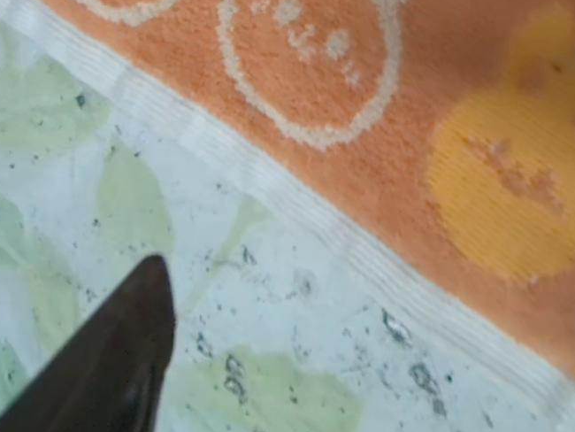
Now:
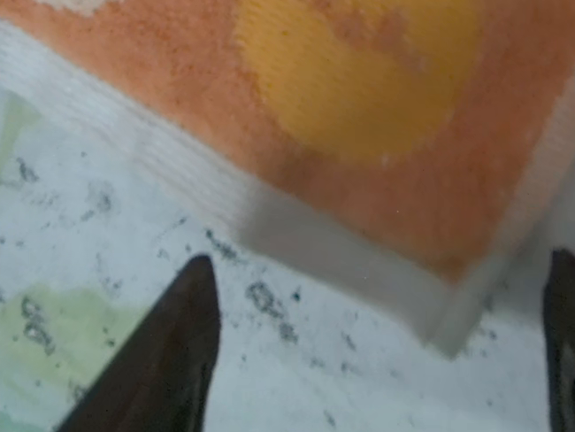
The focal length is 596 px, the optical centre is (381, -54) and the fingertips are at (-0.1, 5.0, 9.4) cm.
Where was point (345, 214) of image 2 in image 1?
[498, 317]
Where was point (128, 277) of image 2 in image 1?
[316, 347]
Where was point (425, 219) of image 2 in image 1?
[559, 328]
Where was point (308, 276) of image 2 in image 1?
[461, 363]
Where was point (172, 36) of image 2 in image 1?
[382, 172]
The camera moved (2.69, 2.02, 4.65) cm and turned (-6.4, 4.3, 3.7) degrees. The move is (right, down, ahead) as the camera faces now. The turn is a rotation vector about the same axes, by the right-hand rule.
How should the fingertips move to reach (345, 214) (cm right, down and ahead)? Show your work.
Same point in image 1: (498, 317)
Lens distortion: small
With the camera's turn undone = (498, 317) rotated by (6.4, -4.3, -3.7) degrees = (467, 220)
Parallax in x = 467 − 345 = 122 px
Pixels from centre = 467 − 381 = 86 px
Depth = (focal length × move right − pixels from centre × move ahead) / parallax = (596 × 2.69 − 86 × 4.65) / 122 = (1603.24 − 399.9) / 122 = 1203.34 / 122 = 9.9 cm
Right of the camera ≈ -0.6 cm
Down from the camera ≈ 4.1 cm
From the fingertips = (right, down, depth) − fingertips = (-0.6, 4.1, 9.9) − (-0.1, 5.0, 9.4) = (-0.5, -0.9, 0.5) cm
Between the fingers? maybe
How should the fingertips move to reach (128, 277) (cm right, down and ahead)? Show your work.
Same point in image 1: (316, 347)
Lens distortion: small
With the camera's turn undone = (316, 347) rotated by (6.4, -4.3, -3.7) degrees = (299, 264)
Parallax in x = 299 − 128 = 171 px
Pixels from centre = 299 − 381 = -82 px
Depth = (focal length × move right − pixels from centre × move ahead) / parallax = (596 × 2.69 − (-82) × 4.65) / 171 = (1603.24 − (-381.3)) / 171 = 1984.54 / 171 = 11.6 cm
Right of the camera ≈ -4.9 cm
Down from the camera ≈ 6.0 cm
From the fingertips = (right, down, depth) − fingertips = (-4.9, 6.0, 11.6) − (-0.1, 5.0, 9.4) = (-4.8, 1.0, 2.2) cm
Between the fingers? no
